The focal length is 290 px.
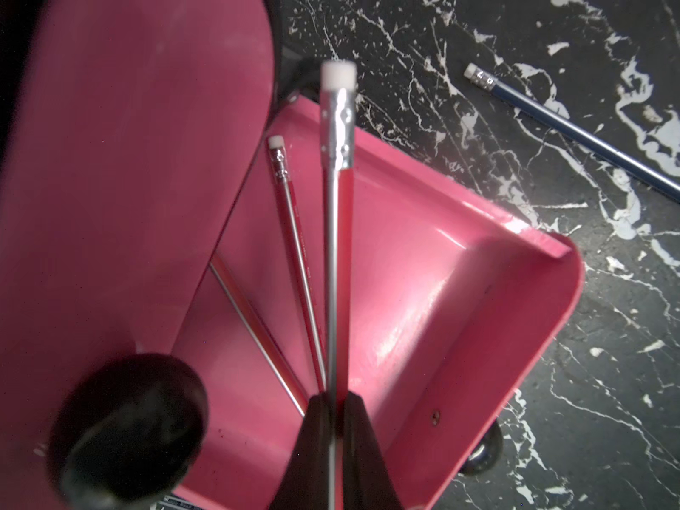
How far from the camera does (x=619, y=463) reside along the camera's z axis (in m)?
0.193

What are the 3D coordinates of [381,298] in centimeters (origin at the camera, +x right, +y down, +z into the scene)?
(2.0, 2.0, 13.7)

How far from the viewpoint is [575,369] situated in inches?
7.43

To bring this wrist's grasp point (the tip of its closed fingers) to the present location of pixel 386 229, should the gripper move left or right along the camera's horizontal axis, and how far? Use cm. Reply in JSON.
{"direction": "right", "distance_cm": 2.1}

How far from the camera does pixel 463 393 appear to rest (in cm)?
12.6

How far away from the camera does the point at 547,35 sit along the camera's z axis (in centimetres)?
16.4

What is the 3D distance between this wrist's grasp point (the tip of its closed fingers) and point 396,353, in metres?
0.056

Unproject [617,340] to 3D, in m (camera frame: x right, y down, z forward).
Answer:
(0.175, 0.051, 0.182)

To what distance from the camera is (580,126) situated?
0.551 feet

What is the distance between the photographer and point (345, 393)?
8.4cm

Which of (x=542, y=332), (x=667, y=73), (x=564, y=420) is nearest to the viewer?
(x=542, y=332)

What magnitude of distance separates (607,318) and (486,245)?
0.399ft

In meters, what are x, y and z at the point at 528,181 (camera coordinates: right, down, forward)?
(0.117, -0.043, 0.177)

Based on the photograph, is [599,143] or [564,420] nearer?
[599,143]

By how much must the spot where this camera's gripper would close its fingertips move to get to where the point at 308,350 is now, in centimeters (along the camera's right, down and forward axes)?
(-1.5, -0.4, 4.7)

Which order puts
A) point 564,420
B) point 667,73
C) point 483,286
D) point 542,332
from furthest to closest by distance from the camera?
1. point 564,420
2. point 667,73
3. point 483,286
4. point 542,332

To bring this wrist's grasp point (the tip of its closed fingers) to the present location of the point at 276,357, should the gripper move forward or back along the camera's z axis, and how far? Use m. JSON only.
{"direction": "forward", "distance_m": 0.045}

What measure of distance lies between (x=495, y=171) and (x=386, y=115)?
0.254ft

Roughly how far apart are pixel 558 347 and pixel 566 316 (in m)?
0.115

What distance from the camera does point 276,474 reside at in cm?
15.3

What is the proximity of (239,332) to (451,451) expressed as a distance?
0.350 ft

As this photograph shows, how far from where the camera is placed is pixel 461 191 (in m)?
0.099

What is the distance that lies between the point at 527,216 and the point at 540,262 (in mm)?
78

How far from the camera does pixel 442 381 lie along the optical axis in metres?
0.140

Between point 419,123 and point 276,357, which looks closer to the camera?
point 276,357

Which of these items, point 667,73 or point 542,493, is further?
point 542,493

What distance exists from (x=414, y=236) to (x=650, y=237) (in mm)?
156
